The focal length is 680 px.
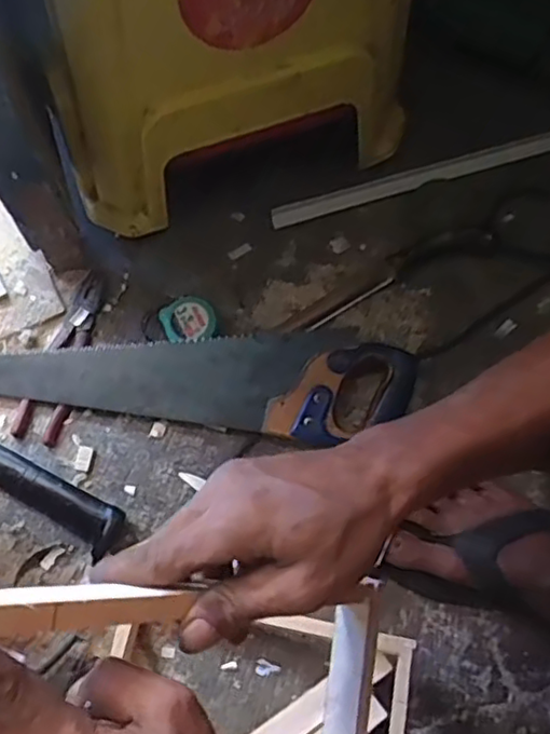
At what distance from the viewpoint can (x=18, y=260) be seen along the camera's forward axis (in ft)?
2.386

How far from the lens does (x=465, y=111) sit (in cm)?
78.2

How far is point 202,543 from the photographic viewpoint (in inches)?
12.18

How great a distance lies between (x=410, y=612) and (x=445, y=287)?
33.8 cm

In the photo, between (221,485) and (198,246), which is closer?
(221,485)

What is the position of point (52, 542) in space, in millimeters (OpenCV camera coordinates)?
(-217, 171, 643)

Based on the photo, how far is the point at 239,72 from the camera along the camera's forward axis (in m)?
0.608

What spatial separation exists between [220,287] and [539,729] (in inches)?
20.47

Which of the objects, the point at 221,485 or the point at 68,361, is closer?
the point at 221,485

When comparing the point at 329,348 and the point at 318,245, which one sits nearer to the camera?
the point at 329,348

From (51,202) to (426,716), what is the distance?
1.899 ft

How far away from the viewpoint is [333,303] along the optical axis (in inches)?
29.40

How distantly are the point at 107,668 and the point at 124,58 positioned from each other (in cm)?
46.4

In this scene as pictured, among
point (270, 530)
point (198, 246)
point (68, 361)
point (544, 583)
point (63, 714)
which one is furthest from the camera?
point (198, 246)

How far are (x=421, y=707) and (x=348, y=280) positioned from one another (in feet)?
1.407

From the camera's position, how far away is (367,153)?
76.7 centimetres

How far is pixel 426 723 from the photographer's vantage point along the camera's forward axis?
24.04 inches

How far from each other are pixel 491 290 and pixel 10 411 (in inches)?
20.54

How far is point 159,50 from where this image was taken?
556 mm

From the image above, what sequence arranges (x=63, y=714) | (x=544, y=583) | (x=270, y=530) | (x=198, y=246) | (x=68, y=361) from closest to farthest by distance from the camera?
(x=63, y=714) < (x=270, y=530) < (x=544, y=583) < (x=68, y=361) < (x=198, y=246)

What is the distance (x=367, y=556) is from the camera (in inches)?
12.52

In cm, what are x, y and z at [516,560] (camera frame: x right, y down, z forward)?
(20.9, 17.0, 60.8)

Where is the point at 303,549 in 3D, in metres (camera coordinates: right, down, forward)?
(0.013, 0.083, 0.307)
